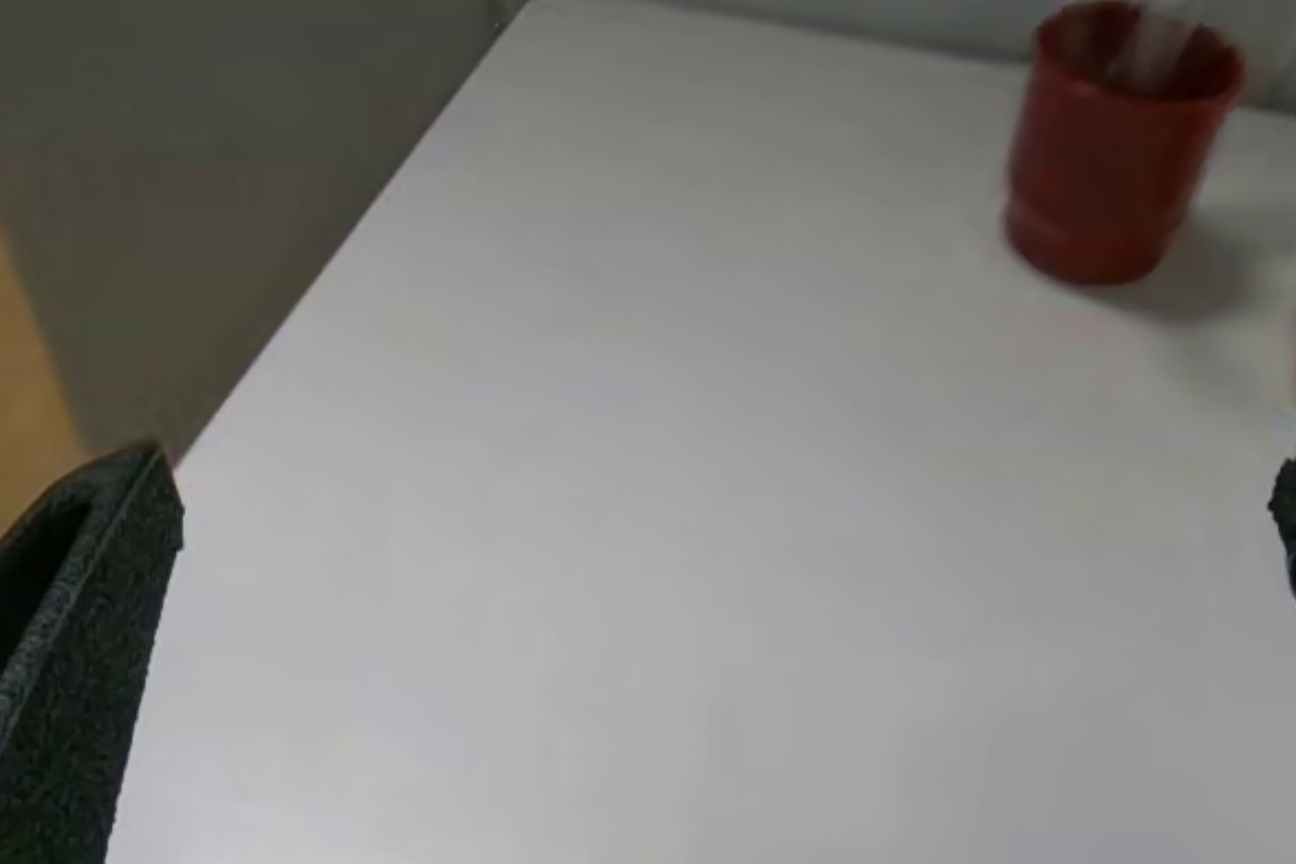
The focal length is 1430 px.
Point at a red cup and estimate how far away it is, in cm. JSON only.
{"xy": [1114, 144], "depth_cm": 54.1}
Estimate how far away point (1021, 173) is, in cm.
58.3
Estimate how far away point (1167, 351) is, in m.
0.565
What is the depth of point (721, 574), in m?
0.482
